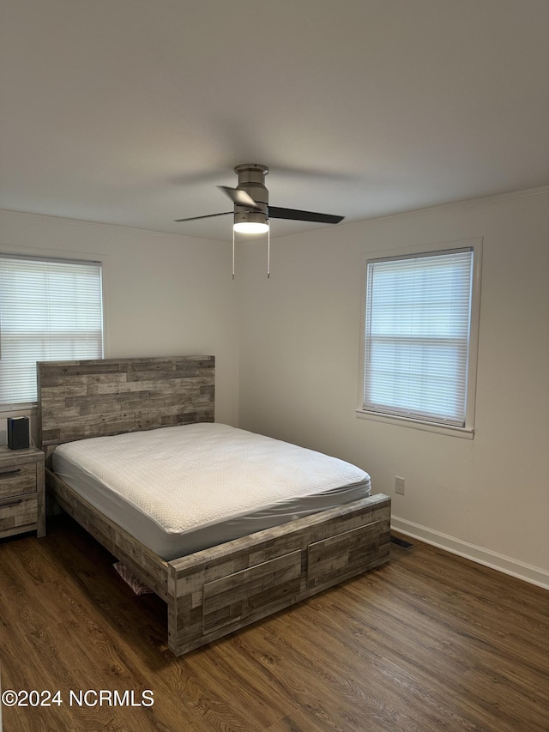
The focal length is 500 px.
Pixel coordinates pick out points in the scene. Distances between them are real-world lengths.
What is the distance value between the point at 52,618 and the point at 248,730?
1.29m

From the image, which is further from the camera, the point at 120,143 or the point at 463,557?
the point at 463,557

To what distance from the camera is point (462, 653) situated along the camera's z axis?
96.3 inches

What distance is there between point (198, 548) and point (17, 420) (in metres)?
2.01

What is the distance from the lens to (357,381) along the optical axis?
163 inches

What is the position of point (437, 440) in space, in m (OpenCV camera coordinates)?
(1.17, 0.54, 3.60)

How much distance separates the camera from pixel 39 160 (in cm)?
254

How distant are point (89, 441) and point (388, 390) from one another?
2389 mm

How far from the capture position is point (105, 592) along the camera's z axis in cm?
293

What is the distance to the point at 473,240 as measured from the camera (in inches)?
131

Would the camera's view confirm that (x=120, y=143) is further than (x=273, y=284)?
No

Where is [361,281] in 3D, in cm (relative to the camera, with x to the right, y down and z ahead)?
(71, -68, 407)

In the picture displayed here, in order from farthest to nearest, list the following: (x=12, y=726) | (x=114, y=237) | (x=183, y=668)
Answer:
(x=114, y=237) → (x=183, y=668) → (x=12, y=726)

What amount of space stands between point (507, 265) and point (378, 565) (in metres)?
2.11

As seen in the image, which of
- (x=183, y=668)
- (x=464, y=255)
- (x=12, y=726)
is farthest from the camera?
(x=464, y=255)

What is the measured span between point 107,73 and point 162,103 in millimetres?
254

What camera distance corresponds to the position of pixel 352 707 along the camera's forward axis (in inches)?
82.1

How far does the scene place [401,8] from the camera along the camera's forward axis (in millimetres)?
1281

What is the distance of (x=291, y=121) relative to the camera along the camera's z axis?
79.2 inches

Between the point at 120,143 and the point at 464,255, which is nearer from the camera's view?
the point at 120,143

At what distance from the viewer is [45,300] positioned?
13.3 ft

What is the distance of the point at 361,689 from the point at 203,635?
0.78 meters

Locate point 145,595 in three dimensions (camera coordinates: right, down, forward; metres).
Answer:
(-0.75, 1.33, 2.90)
